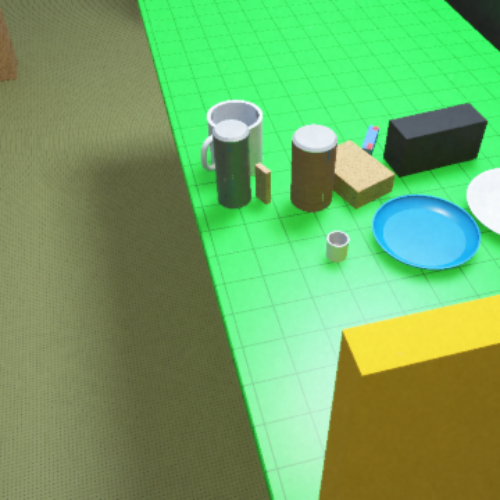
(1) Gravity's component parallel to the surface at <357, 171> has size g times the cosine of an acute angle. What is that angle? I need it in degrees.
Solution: ~90°.
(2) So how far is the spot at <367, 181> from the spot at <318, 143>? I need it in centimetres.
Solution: ~11.9 centimetres.
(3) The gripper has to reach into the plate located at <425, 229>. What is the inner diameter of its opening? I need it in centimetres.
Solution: ~15.3 centimetres.
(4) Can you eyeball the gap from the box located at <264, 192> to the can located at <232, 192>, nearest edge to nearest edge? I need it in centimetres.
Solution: ~0.7 centimetres.
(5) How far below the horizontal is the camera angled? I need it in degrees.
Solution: ~46°.
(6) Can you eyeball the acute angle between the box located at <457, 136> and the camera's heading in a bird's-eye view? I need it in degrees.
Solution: ~72°.
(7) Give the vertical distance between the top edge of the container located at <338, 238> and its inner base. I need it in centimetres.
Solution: ~2.4 centimetres.
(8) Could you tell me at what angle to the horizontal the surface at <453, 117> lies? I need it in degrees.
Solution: ~0°.
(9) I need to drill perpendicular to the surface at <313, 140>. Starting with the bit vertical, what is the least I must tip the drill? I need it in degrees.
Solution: ~1°.
